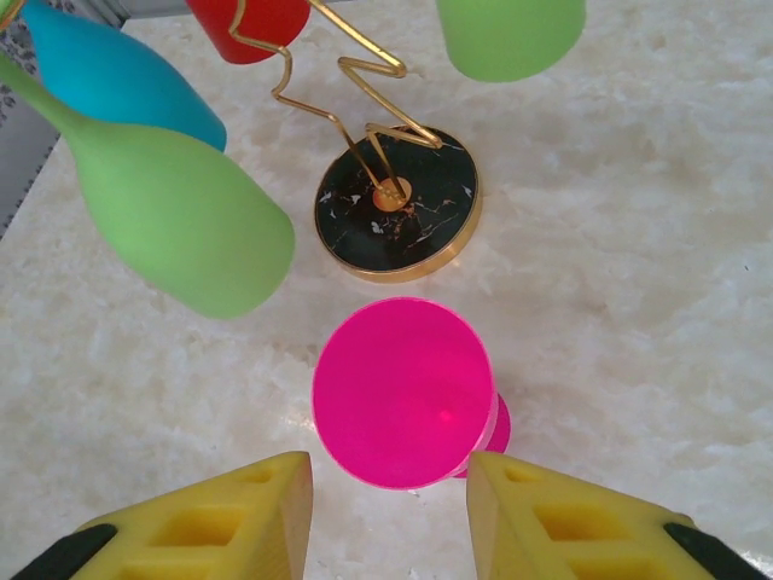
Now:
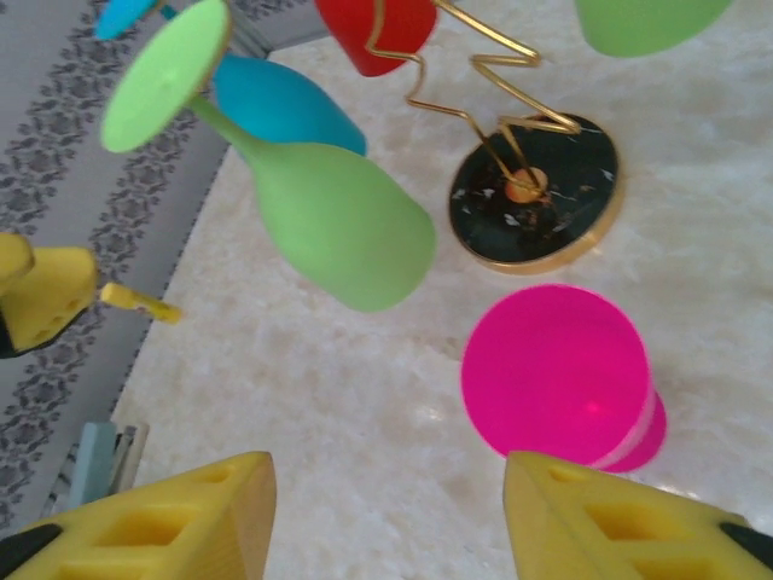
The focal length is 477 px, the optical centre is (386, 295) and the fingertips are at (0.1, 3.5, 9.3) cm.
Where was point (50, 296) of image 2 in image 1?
out of view
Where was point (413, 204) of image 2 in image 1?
[272, 205]
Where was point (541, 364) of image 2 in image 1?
[396, 375]
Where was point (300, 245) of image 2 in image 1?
[133, 240]
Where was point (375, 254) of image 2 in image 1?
[226, 256]
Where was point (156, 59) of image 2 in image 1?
out of view
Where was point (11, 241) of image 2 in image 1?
out of view
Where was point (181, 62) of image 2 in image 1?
out of view
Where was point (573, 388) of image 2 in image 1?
[426, 398]
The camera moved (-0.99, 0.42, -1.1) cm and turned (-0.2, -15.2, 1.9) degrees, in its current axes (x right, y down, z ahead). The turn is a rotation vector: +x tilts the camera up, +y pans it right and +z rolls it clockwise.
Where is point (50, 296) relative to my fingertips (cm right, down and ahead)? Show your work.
Match in image 1: out of view, so can't triangulate
Depth by eye ≈ 24.6 cm
Right of the camera ≈ -17.6 cm
Down from the camera ≈ 0.1 cm
From the fingertips = (right, down, depth) - fingertips = (-17.6, 0.1, 24.6) - (0.1, 3.5, 9.3) = (-17.7, -3.4, 15.3) cm
Would closing now pinch that exact spot? no
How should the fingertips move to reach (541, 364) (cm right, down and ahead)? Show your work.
Match in image 1: (396, 375)
Lens distortion: small
With the camera's turn undone = (396, 375) rotated by (0.2, 15.2, -1.9) degrees = (529, 374)
Parallax in x = 529 - 541 = -12 px
Pixels from centre = 529 - 386 = 143 px
Depth = (focal length × move right - pixels from centre × move ahead) / parallax = (477 × (-0.99) - 143 × (-1.1)) / (-12) = (-472.23 - (-157.3)) / (-12) = -314.93 / (-12) = 26.2 cm
Right of the camera = (x - centre x) × depth / focal length = (541 - 386) × 26.2 / 477 = 8.5 cm
Down from the camera = (y - centre y) × depth / focal length = (364 - 295) × 26.2 / 477 = 3.8 cm
From the fingertips = (right, down, depth) - fingertips = (8.5, 3.8, 26.2) - (0.1, 3.5, 9.3) = (8.4, 0.3, 16.9) cm
Would closing now pinch that exact spot? no
